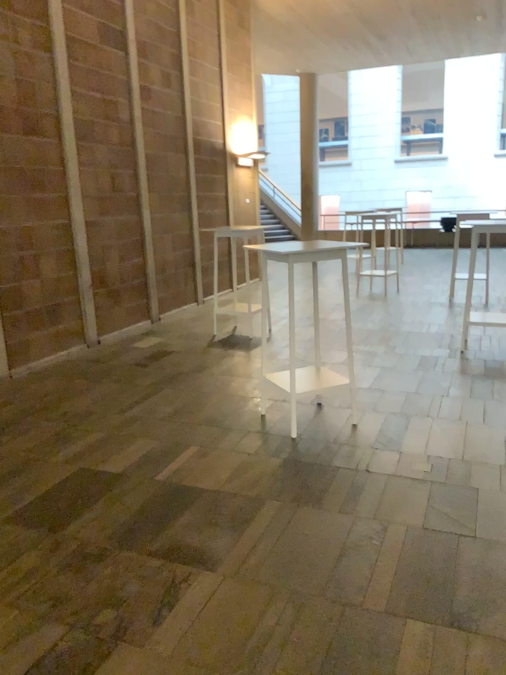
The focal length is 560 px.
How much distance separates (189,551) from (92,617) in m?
0.49

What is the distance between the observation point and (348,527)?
8.43ft

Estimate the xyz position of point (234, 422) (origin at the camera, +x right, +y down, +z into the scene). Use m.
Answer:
(-0.13, 0.59, 3.82)

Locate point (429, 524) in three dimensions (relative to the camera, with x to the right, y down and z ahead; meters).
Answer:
(0.80, 0.86, 2.56)

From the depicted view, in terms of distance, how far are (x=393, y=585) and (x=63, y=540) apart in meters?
1.45

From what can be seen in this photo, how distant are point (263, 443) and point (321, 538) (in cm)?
104

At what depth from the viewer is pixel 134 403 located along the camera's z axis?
13.8 feet

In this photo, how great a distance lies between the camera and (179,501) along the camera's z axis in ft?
9.34

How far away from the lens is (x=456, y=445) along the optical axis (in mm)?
3344

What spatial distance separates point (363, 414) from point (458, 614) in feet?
6.26

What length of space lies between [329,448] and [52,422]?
1925 millimetres

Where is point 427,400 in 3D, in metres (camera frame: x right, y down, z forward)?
(1.25, 0.47, 4.07)

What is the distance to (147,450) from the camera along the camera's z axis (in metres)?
3.44

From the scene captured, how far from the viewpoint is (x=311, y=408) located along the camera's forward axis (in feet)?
12.9

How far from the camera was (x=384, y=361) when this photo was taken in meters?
4.89

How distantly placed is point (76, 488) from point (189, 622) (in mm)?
1236

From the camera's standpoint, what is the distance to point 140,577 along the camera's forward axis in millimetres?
2279

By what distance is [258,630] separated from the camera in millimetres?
1984
